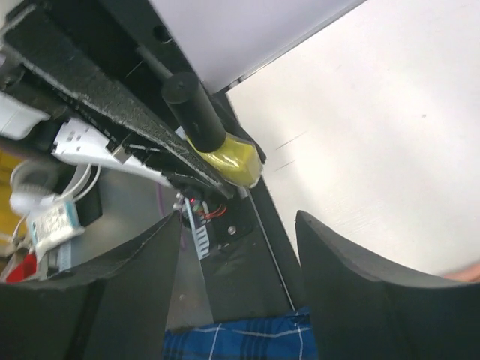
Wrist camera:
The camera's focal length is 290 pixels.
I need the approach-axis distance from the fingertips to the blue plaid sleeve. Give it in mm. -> 6
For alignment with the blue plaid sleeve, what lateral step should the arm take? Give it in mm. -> right: 56
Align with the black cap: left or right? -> left
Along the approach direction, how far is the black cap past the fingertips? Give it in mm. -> 8
